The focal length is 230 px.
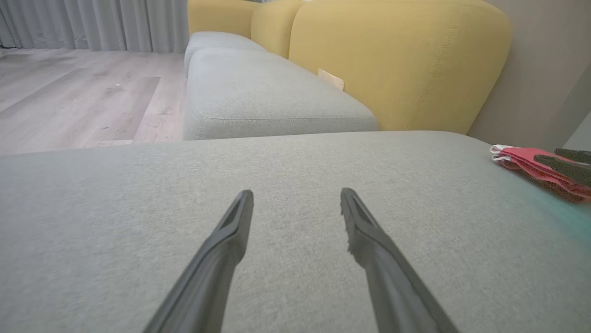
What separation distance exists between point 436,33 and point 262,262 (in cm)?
70.7

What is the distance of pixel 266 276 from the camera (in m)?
0.165

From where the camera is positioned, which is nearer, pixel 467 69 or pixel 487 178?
pixel 487 178

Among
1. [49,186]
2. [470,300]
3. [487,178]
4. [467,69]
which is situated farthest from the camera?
[467,69]

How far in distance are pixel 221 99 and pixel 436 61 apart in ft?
1.872

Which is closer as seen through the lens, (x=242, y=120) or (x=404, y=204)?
(x=404, y=204)

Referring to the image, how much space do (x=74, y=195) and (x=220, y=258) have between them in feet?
0.761

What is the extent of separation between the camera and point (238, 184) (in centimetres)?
24.7

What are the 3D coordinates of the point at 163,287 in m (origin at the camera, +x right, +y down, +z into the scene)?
(-0.089, 0.075, 0.149)

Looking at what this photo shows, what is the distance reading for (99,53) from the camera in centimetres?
254.9

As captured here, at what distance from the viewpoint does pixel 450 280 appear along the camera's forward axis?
0.600ft

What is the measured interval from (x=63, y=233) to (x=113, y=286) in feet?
0.245

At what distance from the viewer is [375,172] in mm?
304

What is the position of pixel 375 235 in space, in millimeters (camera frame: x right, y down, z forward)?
(27, 20, 75)

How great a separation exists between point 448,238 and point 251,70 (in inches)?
31.94

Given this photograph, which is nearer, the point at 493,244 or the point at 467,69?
the point at 493,244

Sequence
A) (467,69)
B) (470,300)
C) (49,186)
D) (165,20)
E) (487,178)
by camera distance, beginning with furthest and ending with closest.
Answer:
(165,20) > (467,69) > (487,178) > (49,186) > (470,300)

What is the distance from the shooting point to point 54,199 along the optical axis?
0.658 ft

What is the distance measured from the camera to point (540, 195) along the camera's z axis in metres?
0.329

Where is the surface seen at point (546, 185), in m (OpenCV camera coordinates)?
(0.427, 0.016, 0.361)

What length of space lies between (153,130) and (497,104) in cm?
144.6

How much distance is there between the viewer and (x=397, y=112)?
69.6 centimetres

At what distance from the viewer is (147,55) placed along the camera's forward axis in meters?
2.714
